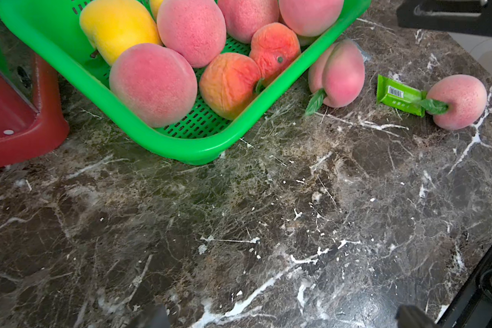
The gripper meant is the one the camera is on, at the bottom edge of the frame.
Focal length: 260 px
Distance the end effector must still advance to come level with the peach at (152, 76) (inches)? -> Around 7.5 inches.
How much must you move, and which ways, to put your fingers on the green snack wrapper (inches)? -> Right: 7.1 inches, up: 0.2 inches, forward: 13.6 inches.
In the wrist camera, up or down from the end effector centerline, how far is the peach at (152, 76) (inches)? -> Up: 2.1 inches.
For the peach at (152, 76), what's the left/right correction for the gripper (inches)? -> Left: 4.7 inches.
